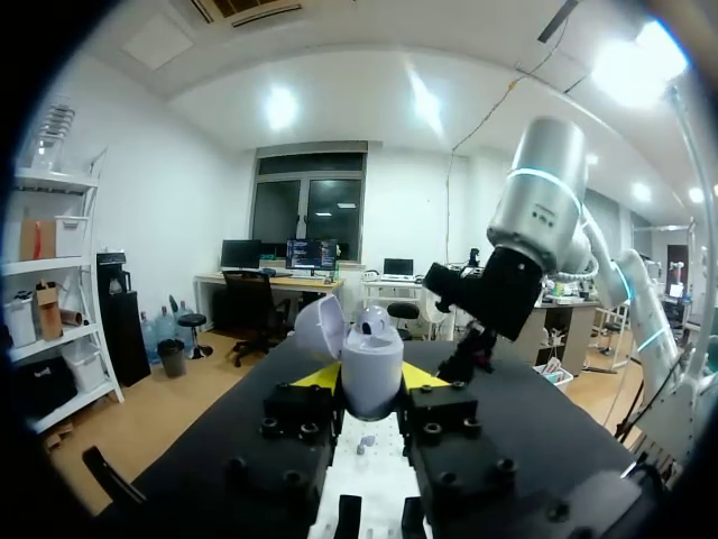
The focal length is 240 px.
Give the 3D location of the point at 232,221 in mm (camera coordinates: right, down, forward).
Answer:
(-1877, -726, 2800)

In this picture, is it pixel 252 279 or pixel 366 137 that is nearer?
pixel 252 279

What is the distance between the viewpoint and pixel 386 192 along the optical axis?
280.9cm

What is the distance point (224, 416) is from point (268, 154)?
11.189ft

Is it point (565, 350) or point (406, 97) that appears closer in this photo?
point (565, 350)

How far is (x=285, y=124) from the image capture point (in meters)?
2.17

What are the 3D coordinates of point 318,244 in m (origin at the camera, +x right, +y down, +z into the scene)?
(-0.558, -0.330, 2.509)

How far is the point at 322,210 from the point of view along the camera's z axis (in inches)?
117.51

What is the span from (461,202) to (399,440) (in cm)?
297.3

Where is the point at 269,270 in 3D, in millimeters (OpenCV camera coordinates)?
(-1132, -52, 2518)

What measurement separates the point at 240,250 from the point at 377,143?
2.21 m

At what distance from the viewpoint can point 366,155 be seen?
281.5 cm

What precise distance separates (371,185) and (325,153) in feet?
2.69

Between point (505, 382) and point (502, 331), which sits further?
point (505, 382)

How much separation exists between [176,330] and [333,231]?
221.7cm

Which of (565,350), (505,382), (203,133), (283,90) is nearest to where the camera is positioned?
(505,382)

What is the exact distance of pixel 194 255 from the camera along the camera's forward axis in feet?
7.18

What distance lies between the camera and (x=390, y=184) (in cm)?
279.9

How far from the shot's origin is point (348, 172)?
2923 mm

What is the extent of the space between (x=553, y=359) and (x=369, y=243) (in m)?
2.33

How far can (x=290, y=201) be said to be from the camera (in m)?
3.00

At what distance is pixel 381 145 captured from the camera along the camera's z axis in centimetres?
276.3

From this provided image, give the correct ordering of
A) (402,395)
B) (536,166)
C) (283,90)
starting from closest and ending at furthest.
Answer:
(402,395) → (536,166) → (283,90)
